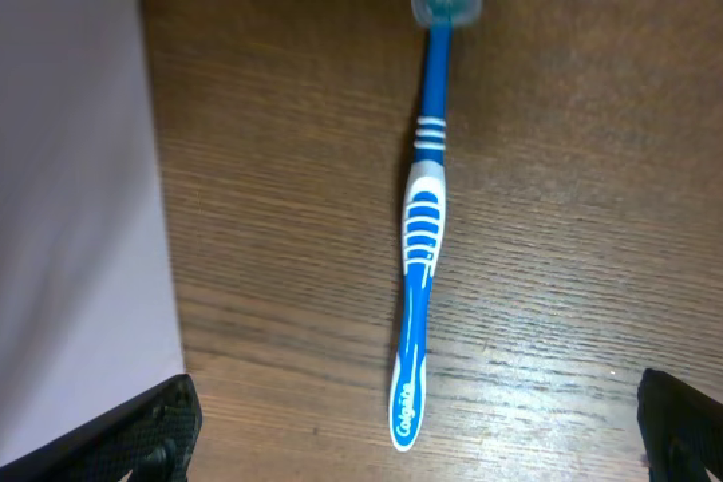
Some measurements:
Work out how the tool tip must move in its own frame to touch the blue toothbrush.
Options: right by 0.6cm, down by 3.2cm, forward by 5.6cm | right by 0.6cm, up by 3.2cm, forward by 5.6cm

right by 0.6cm, up by 3.2cm, forward by 5.6cm

